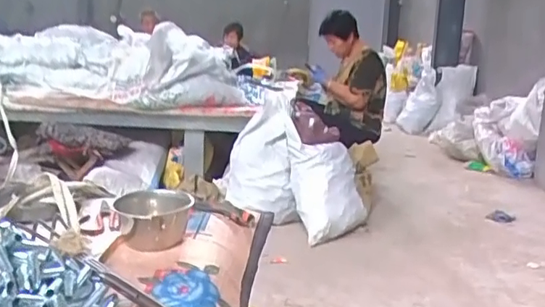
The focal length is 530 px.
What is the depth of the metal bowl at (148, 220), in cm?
82.3
